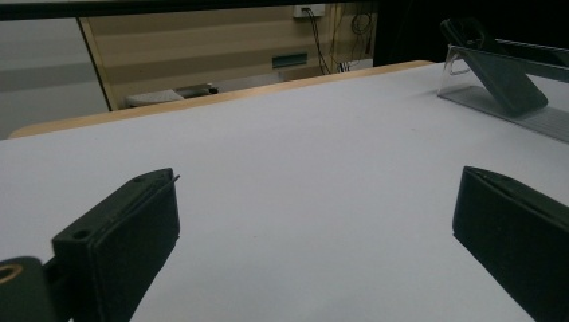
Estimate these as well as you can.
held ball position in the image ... No held ball in view
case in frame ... Yes
